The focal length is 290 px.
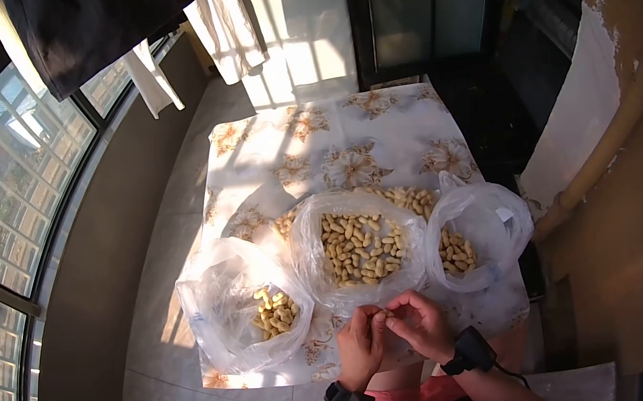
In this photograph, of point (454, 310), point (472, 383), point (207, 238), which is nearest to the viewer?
point (472, 383)

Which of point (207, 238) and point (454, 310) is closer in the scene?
point (454, 310)

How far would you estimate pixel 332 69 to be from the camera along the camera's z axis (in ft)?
3.950

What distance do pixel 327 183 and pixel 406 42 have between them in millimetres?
1012

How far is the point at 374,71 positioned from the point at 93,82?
5.022 feet

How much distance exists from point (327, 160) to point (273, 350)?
0.405 meters

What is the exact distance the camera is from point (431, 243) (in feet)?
1.395

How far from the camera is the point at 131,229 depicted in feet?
3.632

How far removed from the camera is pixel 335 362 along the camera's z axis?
41.8cm

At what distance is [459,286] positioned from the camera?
0.400 metres

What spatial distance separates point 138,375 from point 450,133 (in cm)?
144.3

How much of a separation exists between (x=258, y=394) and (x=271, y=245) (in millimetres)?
672

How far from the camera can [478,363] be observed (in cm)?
31.3

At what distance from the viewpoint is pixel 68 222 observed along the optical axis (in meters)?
0.841

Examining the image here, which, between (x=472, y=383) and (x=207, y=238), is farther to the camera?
(x=207, y=238)

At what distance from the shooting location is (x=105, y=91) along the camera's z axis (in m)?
1.418

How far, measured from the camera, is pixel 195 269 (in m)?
0.467

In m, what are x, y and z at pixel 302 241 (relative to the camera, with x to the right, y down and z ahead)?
(-0.030, 0.064, 0.456)

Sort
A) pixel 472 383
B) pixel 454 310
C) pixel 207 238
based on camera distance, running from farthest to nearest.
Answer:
pixel 207 238, pixel 454 310, pixel 472 383

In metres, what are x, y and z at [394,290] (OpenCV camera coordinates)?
(0.115, 0.141, 0.433)

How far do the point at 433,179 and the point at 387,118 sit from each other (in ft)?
0.654

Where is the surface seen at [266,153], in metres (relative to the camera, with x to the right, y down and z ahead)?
(-0.129, -0.110, 0.673)
